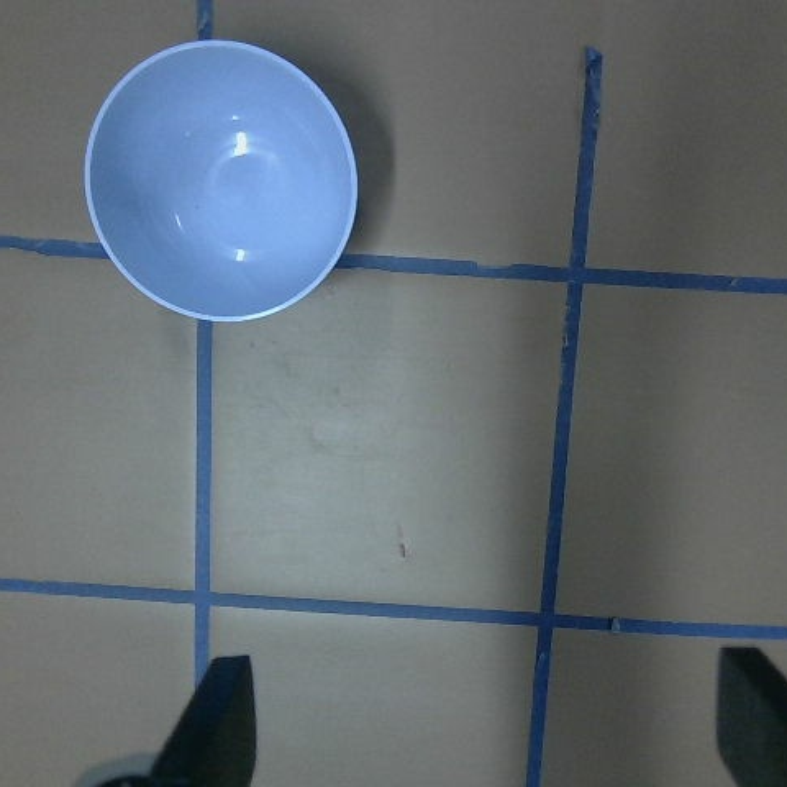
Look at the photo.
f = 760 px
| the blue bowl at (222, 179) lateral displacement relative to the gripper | left by 13.9 centimetres |
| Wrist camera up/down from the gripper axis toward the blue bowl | up |
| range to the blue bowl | 47.4 centimetres |
